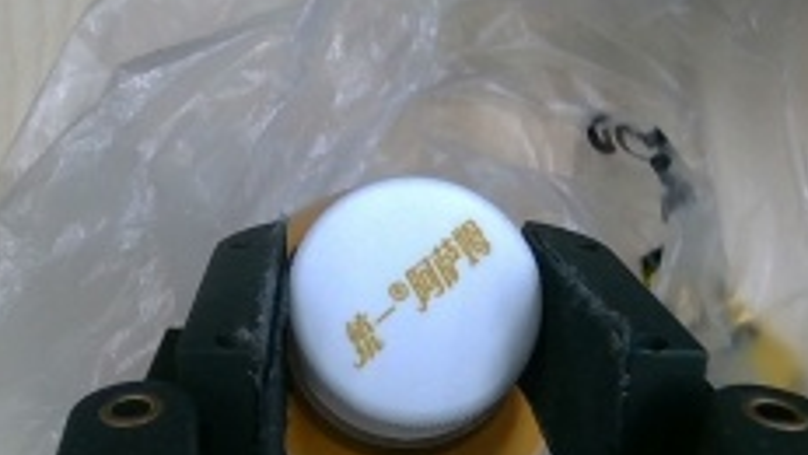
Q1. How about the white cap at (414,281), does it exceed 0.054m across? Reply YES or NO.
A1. NO

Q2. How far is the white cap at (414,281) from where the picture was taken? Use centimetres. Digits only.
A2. 9.0

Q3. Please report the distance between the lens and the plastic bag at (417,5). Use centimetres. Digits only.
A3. 19.9

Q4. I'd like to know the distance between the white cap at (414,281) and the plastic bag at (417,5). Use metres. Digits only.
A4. 0.127

